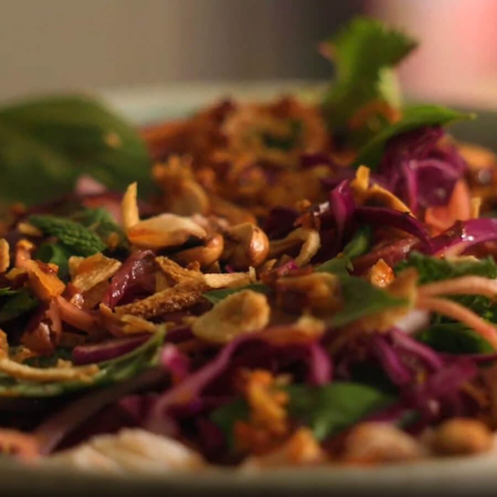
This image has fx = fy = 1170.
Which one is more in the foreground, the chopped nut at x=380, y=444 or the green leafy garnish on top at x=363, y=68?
the chopped nut
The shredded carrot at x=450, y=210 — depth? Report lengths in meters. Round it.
0.26 m
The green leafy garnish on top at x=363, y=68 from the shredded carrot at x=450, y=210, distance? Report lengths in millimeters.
88 mm
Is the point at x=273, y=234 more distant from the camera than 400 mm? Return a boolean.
false
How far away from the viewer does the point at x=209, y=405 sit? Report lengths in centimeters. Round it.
19 cm
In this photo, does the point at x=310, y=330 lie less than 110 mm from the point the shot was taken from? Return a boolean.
false
